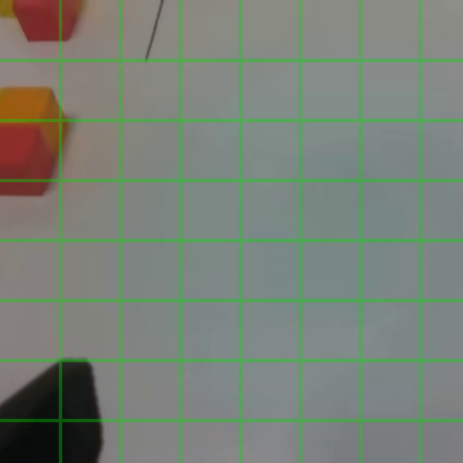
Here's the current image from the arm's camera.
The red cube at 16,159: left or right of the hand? left
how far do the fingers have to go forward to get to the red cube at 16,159 33.4 centimeters
